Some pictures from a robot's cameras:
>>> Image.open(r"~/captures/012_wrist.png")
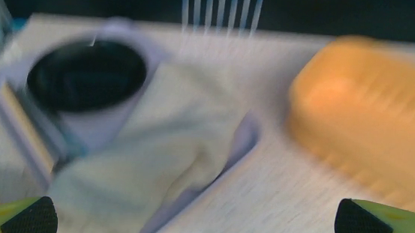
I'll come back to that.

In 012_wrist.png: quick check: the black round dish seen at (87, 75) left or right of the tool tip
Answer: left
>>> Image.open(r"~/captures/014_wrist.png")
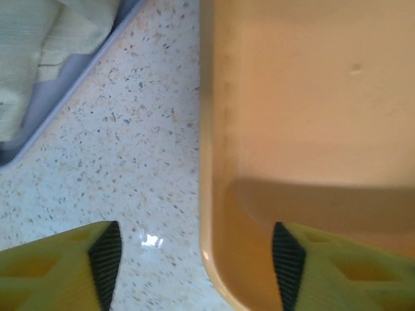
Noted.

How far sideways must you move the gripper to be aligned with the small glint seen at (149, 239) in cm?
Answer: 3.4 centimetres left
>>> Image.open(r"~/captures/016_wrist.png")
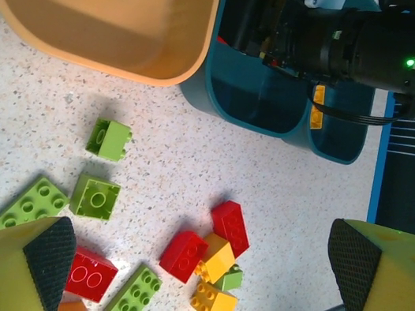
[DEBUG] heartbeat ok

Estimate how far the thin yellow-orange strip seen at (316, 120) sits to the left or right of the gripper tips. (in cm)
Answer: 16.9 centimetres right
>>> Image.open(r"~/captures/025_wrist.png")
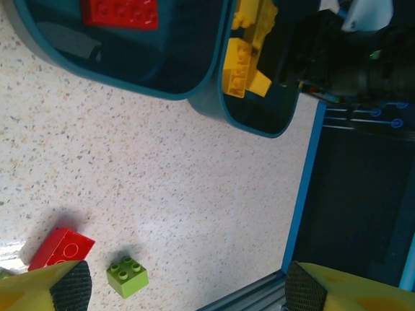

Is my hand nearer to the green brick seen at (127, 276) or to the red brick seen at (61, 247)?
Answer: the red brick
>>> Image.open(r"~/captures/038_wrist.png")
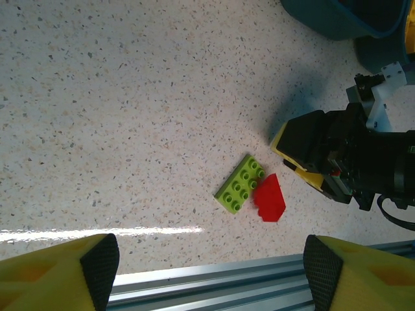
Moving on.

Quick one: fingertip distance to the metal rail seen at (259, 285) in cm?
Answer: ~29.8 centimetres
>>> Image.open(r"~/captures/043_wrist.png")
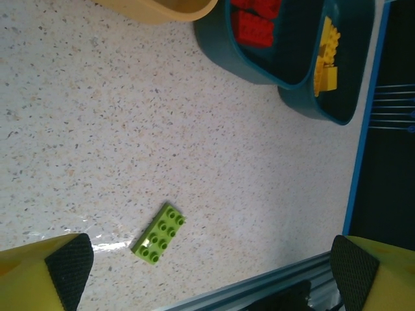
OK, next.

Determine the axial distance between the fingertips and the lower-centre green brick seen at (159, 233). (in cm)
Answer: ~14.3 centimetres
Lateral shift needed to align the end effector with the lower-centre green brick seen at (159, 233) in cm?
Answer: 5.7 centimetres left
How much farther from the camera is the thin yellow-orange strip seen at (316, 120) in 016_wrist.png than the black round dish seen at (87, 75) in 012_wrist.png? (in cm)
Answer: 7.7 centimetres
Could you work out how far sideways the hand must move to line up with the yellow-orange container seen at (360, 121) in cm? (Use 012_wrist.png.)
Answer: 19.8 centimetres right
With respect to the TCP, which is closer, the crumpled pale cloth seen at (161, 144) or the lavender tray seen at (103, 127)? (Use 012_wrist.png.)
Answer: the crumpled pale cloth
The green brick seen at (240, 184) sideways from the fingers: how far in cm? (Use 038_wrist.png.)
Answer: 3.2 centimetres right
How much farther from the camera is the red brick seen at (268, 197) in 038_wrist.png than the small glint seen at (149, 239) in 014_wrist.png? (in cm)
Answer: 8.5 centimetres
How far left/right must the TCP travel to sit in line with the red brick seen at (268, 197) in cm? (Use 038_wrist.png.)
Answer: 6.7 centimetres right
